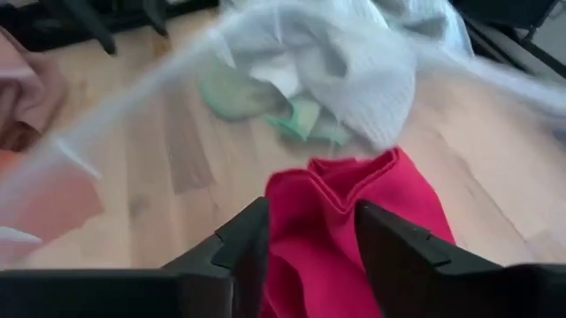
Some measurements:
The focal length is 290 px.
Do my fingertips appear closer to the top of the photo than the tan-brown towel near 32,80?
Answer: no
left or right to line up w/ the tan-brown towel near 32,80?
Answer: left
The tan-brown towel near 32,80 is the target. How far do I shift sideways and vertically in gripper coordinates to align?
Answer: 280 mm left, then 31 mm up
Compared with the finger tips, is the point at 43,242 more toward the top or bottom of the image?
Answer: bottom
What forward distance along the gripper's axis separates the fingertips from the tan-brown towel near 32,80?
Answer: around 213 mm
